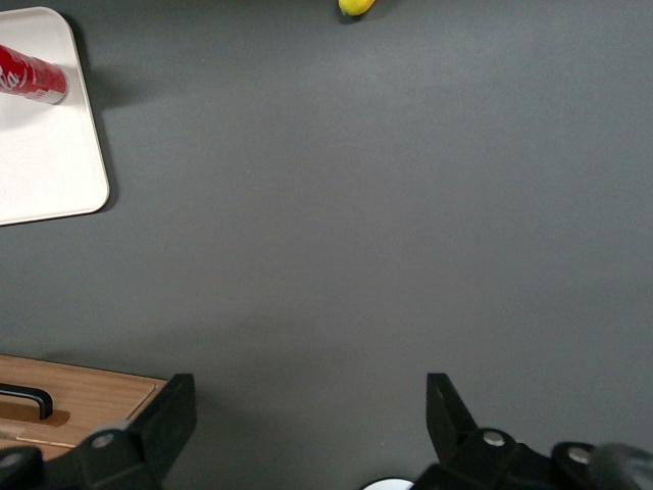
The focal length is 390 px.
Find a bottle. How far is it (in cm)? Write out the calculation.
Pixel: (31, 75)
Endpoints: (26, 98), (36, 58)
Size in the image = √((36 − 26)² + (98 − 58)²) = 41 px
Actual size ≈ 4.9 cm
Depth = focal length × actual size ÷ size in the image = 390 × 4.9 ÷ 41 = 46.6 cm
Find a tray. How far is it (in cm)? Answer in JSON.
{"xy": [46, 164], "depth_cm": 53.3}
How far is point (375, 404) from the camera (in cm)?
61.0
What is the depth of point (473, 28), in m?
0.517
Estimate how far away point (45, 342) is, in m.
0.579
